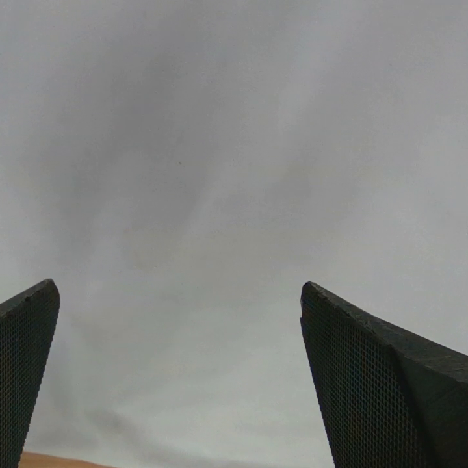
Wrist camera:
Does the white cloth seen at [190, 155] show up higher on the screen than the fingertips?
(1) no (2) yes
(2) yes
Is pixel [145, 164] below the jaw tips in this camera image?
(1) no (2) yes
(1) no
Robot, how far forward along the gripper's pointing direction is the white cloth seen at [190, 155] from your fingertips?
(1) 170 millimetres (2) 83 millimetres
(2) 83 millimetres
